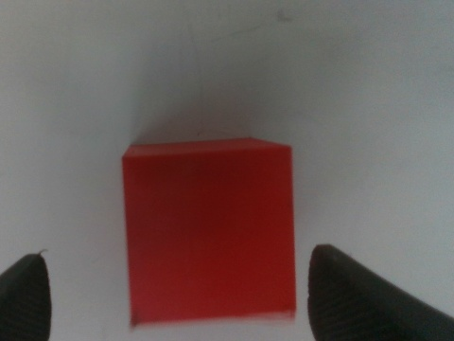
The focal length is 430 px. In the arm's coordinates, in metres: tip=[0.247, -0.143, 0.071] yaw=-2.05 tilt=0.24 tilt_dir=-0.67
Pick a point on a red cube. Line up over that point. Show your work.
Red cube: at (209, 227)
Going straight down, the gripper lands at: (183, 269)
Gap right in the image: about 0.008 m
Gap up in the image: about 0.012 m
Image right, in the arm's axes = (cos(yaw), sin(yaw)) = (cos(-2.05), sin(-2.05)) = (-0.461, -0.887)
Image up, in the arm's axes = (-sin(yaw), cos(yaw)) = (0.887, -0.461)
Move = gap right * image right + gap up * image up = 0.008 * (-0.461, -0.887) + 0.012 * (0.887, -0.461) = (0.007, -0.013) m
New position = tip + move = (0.247, -0.143) + (0.007, -0.013) = (0.254, -0.156) m
Distance to move = sqrt(0.007^2 + (-0.013)^2) = 0.015 m
Already lined up (within 0.02 m)? 0.015 < 0.02, so yes
